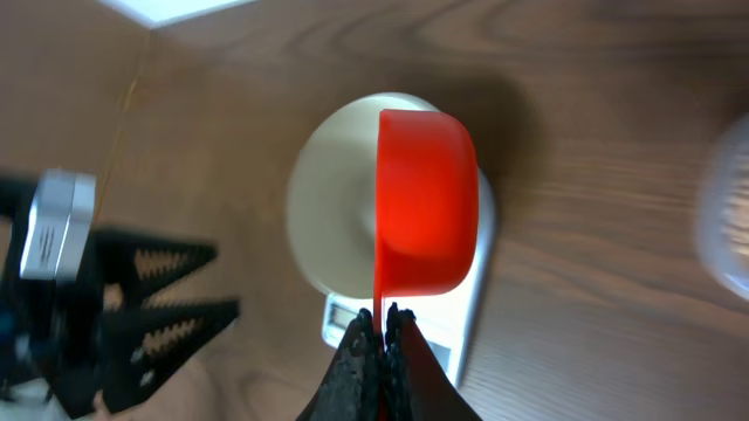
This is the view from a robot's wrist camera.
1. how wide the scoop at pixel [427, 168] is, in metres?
Something like 0.026 m.
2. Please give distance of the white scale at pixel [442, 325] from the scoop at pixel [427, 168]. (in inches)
The distance is about 10.2 in.
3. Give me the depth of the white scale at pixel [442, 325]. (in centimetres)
About 32.8 cm from the camera.
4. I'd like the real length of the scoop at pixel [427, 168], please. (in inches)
Probably 2.0 in.
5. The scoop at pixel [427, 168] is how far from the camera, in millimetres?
Depth: 99 mm.
